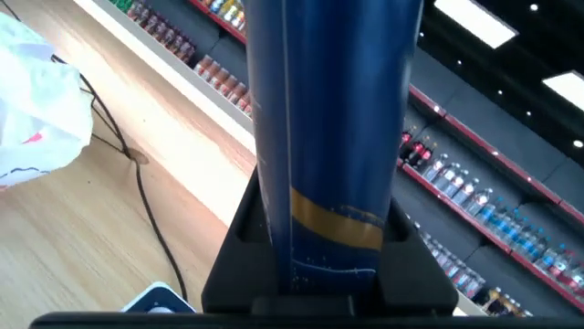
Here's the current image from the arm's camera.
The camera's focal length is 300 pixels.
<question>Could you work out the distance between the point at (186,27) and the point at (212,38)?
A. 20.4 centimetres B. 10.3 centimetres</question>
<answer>A</answer>
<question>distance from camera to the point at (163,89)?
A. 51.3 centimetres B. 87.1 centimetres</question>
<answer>A</answer>
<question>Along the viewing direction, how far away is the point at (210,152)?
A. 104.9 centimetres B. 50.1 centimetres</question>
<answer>B</answer>
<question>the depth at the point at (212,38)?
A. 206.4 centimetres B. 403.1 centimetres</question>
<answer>A</answer>
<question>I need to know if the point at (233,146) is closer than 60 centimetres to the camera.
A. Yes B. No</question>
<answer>A</answer>
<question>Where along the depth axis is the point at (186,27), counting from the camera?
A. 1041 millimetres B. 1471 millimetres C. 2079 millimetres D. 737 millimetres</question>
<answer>C</answer>
